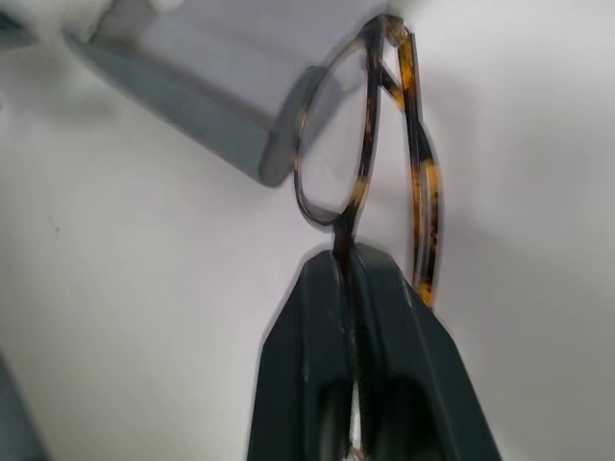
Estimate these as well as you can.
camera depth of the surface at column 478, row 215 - 6 inches.
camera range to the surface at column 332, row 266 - 3 inches.
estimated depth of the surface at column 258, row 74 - 8 inches.
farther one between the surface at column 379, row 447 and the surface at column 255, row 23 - The surface at column 255, row 23.
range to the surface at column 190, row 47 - 9 inches.
